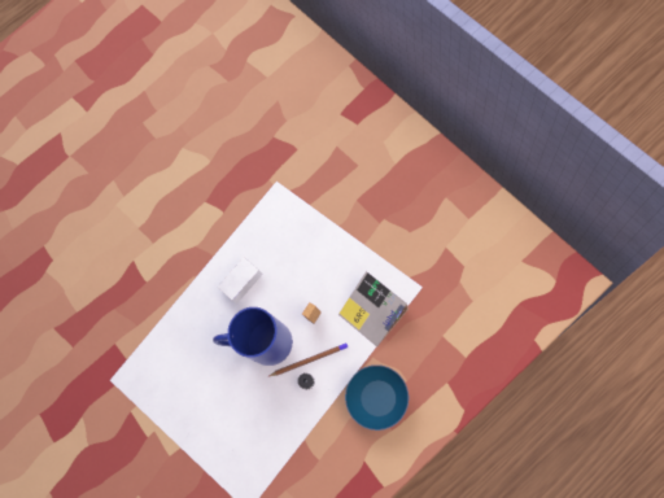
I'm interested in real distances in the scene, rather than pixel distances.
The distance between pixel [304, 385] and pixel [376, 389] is 112 mm.
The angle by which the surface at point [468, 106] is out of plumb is 0 degrees.
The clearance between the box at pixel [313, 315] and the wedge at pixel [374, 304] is 26 mm.
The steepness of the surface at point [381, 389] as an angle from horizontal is 1 degree.
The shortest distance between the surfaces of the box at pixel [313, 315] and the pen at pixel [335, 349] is 47 mm.
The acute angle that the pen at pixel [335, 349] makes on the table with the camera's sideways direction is 20 degrees.
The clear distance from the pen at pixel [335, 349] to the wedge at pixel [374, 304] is 25 mm.
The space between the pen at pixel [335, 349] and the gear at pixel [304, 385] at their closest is 13 mm.
